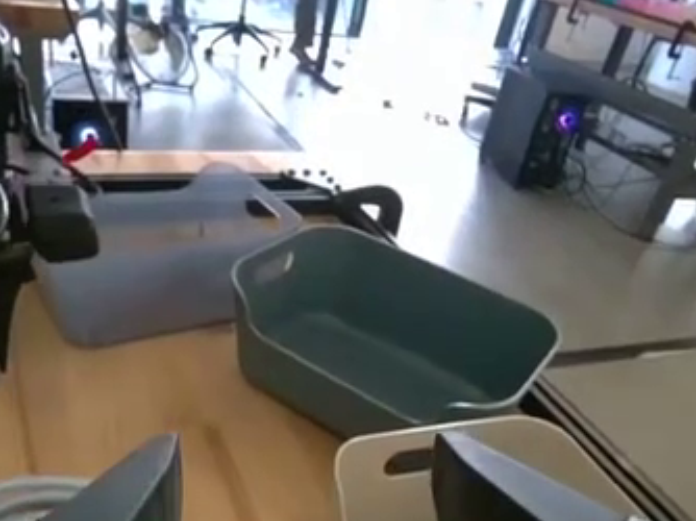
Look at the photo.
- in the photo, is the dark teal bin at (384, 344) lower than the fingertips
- no
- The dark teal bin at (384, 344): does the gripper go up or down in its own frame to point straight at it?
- down
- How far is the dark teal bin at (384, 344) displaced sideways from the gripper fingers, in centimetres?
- 8.8 centimetres to the right
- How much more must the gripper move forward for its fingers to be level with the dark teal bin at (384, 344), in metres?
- 0.416 metres
